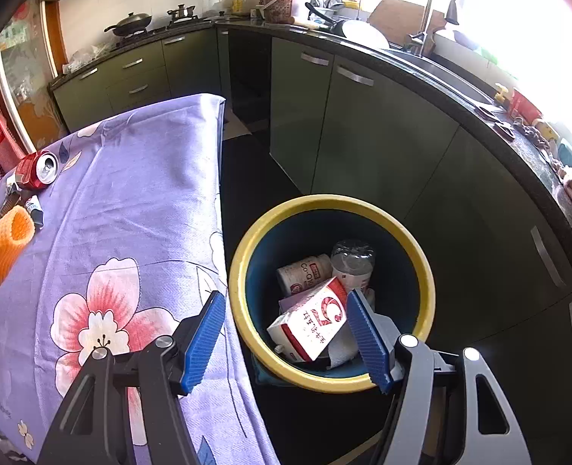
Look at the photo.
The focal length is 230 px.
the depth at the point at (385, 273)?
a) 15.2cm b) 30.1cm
b
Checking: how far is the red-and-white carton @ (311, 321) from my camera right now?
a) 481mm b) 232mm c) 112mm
b
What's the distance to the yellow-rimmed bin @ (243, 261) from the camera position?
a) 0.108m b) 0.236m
b
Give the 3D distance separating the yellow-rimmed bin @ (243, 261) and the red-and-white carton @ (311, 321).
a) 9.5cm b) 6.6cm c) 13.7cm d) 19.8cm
a
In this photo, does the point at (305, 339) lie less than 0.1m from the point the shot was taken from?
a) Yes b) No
b
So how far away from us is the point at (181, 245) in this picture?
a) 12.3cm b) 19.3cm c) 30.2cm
b
